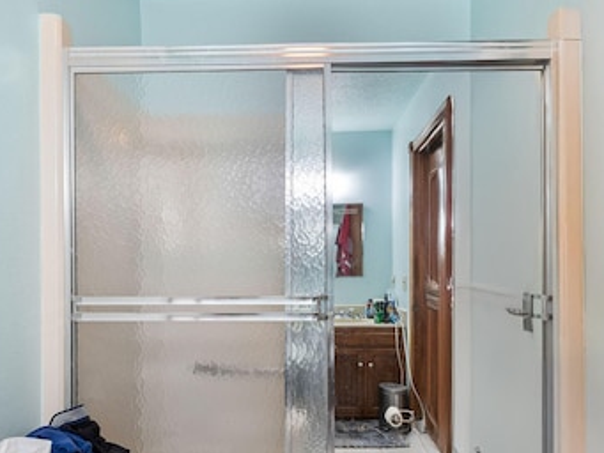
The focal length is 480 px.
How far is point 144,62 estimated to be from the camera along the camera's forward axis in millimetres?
1660

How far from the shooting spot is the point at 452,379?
2.60m

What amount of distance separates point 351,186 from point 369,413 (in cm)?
193

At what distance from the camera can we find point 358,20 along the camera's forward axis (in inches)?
106

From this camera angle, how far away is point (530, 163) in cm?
173

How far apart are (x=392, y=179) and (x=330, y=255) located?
277 cm

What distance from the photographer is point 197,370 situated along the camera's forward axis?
1622mm

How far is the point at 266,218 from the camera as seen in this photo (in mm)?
1652

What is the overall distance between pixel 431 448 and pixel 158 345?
213 cm

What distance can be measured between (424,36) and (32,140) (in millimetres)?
2037

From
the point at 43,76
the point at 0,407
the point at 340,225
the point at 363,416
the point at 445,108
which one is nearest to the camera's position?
the point at 0,407

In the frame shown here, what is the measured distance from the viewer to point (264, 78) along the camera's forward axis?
5.54 ft

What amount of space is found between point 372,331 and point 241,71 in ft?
8.26

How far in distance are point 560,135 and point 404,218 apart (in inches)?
90.7

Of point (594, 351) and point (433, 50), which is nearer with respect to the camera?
point (594, 351)

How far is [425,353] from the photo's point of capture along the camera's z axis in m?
3.23

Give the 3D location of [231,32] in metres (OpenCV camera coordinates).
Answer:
(-0.39, -1.04, 2.70)

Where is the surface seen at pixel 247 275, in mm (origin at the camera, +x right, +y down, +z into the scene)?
(-191, 173, 1641)

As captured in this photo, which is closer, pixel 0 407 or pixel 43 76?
pixel 0 407

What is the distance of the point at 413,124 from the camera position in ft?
11.7

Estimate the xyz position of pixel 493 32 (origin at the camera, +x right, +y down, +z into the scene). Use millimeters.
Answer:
(864, -868, 2274)

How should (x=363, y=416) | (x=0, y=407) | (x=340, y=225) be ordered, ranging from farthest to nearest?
(x=340, y=225), (x=363, y=416), (x=0, y=407)
